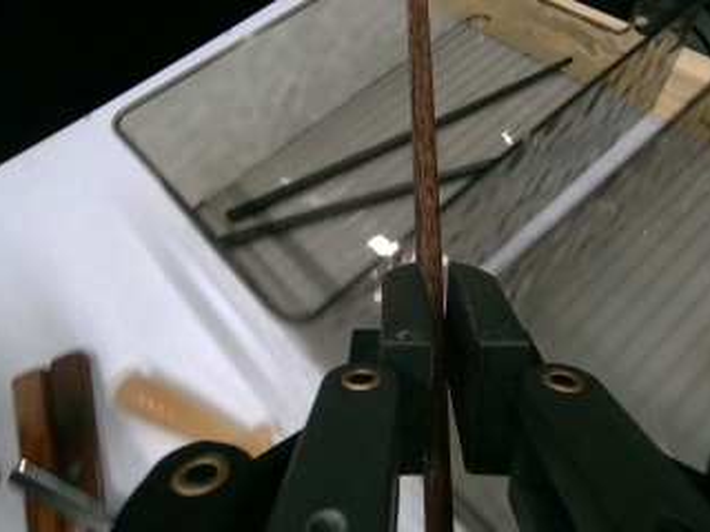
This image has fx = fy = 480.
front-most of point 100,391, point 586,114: point 586,114
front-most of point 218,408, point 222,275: point 218,408
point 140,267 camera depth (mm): 286
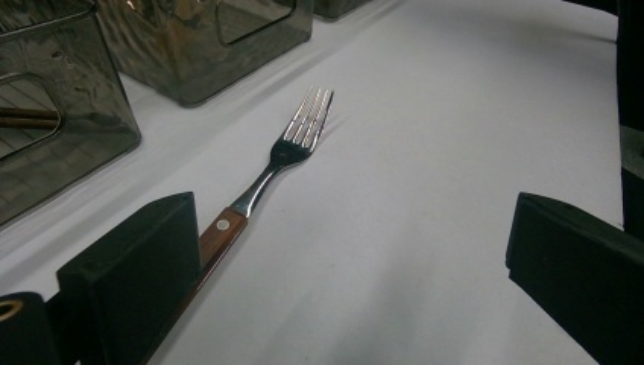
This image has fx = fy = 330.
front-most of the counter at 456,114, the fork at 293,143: fork
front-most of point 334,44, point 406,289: point 406,289
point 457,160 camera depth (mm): 215
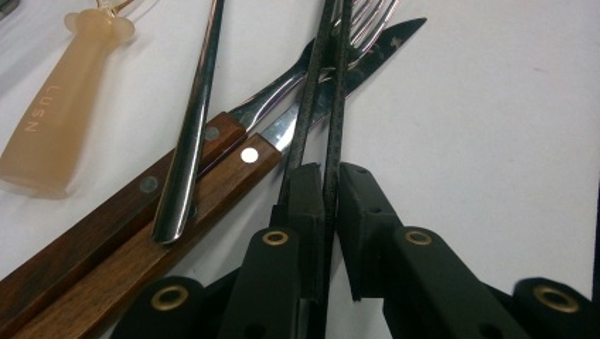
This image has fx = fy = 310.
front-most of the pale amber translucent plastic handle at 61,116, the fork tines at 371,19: pale amber translucent plastic handle
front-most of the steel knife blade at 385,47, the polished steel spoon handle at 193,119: polished steel spoon handle
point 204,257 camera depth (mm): 102
